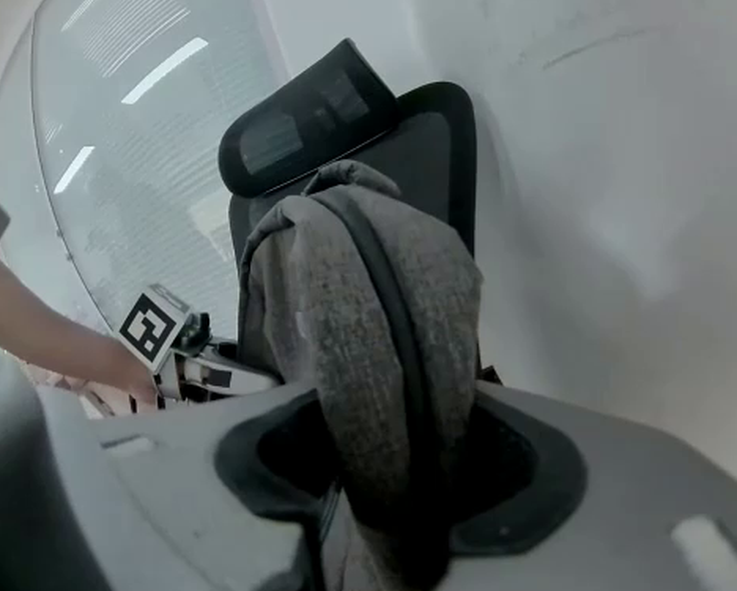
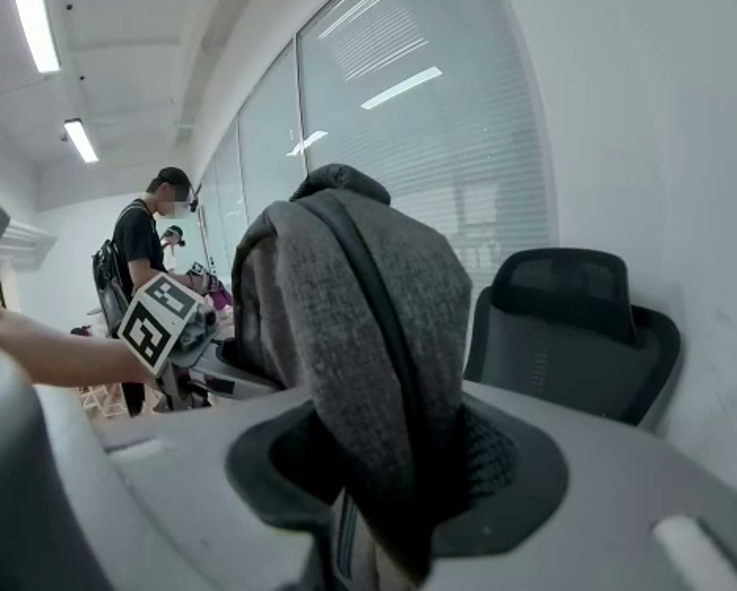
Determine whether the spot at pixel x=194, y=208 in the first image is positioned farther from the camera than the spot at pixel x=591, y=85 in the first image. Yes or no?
yes
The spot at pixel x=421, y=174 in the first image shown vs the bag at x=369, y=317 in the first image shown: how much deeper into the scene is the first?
about 20.8 centimeters
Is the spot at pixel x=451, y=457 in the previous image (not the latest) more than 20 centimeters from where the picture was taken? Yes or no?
no
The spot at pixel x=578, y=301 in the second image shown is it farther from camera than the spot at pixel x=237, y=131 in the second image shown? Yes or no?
no
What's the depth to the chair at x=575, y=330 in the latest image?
about 42.7 centimeters
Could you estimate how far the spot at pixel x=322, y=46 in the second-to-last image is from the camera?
about 34.3 centimeters
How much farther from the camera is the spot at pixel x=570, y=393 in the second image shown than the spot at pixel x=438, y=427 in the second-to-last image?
33.2 centimeters
